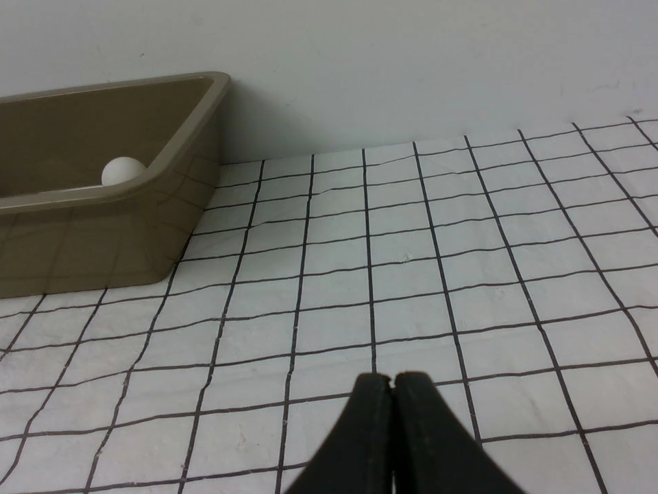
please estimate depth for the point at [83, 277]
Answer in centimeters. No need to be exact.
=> 46 centimeters
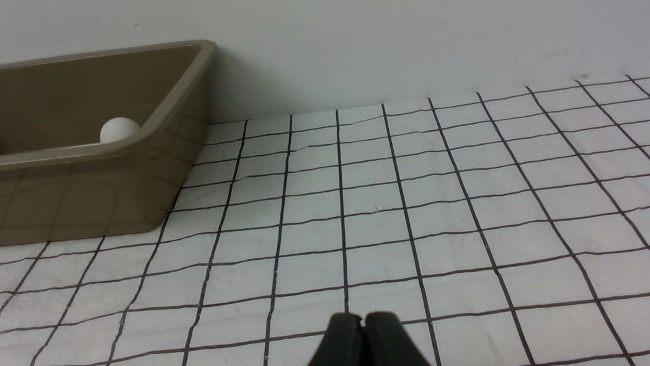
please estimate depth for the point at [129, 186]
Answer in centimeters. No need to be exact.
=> 42 centimeters
